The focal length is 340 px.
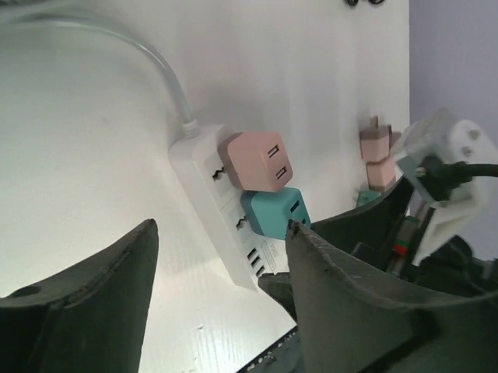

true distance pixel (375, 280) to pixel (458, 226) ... 124 mm
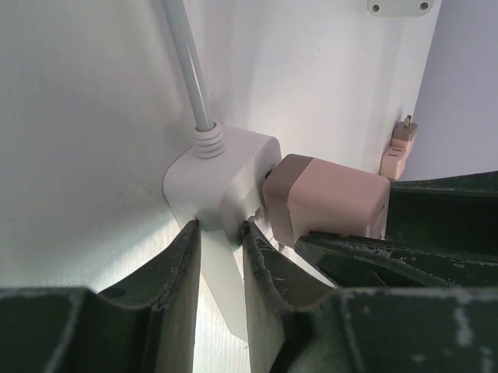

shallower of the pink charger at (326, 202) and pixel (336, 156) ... the pink charger at (326, 202)
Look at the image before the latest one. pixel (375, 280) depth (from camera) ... 83 mm
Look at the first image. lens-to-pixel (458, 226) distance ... 180 mm
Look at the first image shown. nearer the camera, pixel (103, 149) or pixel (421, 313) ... pixel (421, 313)
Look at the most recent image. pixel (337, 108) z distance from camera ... 294 mm
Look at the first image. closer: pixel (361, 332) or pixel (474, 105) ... pixel (361, 332)
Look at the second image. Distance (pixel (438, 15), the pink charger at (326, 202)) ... 609 mm
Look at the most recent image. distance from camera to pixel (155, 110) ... 125 mm
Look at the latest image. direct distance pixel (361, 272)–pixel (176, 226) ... 81 mm
